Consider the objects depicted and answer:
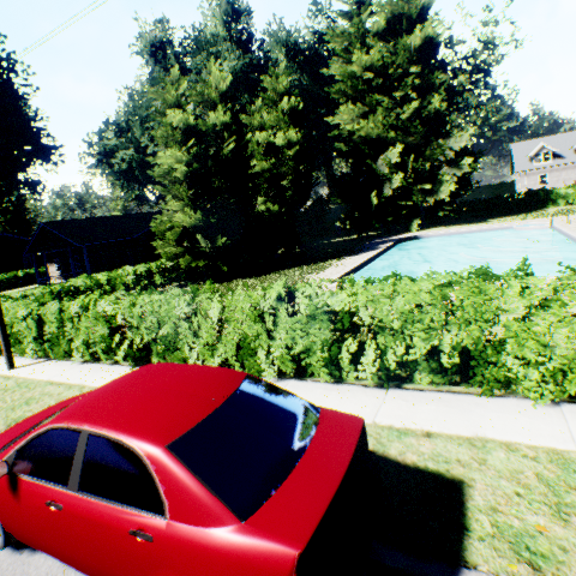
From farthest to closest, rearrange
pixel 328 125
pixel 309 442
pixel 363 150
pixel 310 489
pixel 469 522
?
1. pixel 328 125
2. pixel 363 150
3. pixel 469 522
4. pixel 309 442
5. pixel 310 489

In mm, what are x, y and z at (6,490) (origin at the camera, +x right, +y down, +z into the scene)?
(-2829, 2018, 3760)

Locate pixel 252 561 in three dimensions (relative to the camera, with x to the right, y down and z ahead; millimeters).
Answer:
(-237, 1709, 2537)

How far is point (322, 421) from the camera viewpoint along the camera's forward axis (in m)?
3.69

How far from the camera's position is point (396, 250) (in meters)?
30.9

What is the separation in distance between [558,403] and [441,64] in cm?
3884

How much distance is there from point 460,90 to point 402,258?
16.6 m

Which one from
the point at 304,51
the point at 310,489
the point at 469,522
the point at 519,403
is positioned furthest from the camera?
the point at 304,51

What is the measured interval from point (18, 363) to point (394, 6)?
3913 cm

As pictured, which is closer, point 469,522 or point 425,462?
point 469,522

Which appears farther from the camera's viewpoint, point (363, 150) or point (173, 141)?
point (363, 150)

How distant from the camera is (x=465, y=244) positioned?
104ft

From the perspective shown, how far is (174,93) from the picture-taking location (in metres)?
20.2

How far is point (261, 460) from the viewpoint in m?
3.09

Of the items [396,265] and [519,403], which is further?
[396,265]

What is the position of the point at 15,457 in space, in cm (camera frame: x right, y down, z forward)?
(-278, 171, 379)

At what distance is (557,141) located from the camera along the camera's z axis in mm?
57400

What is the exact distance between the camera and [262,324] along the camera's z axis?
24.8 feet

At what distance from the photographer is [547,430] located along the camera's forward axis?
5107 mm

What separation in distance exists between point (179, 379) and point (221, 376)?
17.1 inches

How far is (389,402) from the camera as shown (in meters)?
6.20

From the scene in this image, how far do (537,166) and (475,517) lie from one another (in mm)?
64459

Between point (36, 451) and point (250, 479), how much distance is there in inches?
90.2
